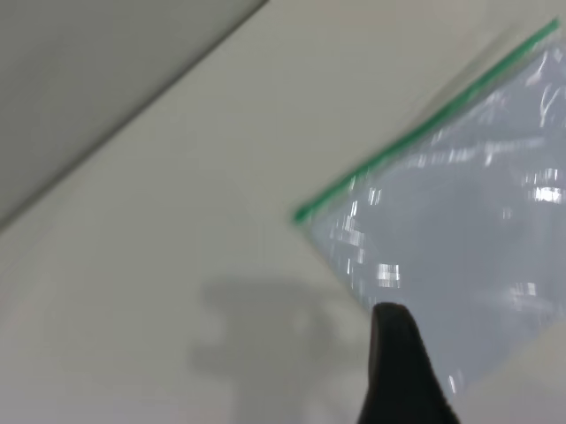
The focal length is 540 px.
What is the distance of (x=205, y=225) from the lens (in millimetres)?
539

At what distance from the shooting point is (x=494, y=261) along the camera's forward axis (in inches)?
20.59

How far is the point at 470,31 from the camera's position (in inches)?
21.96

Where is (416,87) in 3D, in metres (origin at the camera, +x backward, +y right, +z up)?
(-0.548, 0.129, 0.133)

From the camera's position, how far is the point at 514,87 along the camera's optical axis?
0.55 m

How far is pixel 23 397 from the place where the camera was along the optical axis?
1.709 ft

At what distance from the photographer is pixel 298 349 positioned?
1.710ft

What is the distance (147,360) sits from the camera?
52.3cm

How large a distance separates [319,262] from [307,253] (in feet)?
0.05

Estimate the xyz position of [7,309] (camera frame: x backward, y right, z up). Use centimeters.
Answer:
(-53.2, -27.4, -8.9)

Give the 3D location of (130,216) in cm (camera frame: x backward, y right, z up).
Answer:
(-54.2, -15.8, 0.2)

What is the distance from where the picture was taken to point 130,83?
1.660 ft

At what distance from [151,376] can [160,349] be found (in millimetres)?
27

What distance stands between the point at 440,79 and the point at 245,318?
1.014 ft

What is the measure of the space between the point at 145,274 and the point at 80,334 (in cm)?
8.3

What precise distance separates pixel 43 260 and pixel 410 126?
38.6 cm

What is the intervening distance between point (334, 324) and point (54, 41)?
34.0cm

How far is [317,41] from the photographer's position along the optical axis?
22.12 inches
